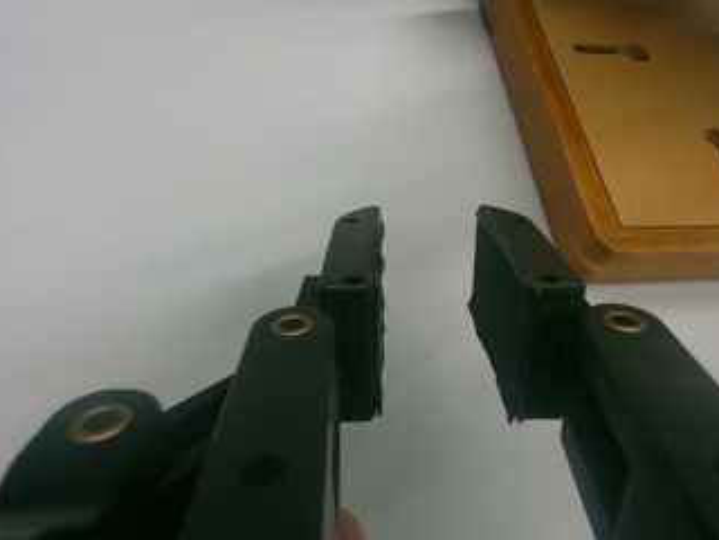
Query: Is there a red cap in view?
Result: Nope.
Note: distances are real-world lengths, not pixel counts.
Query: Give me the direct distance from the spot at pixel <441, 401> to the spot at pixel <639, 37>. Reply in plain English.
Result: Straight-line distance, the spot at pixel <441, 401> to the spot at pixel <639, 37>: 6.5 in.
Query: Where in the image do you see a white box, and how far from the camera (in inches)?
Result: I can't answer that: there isn't a white box in the photo.
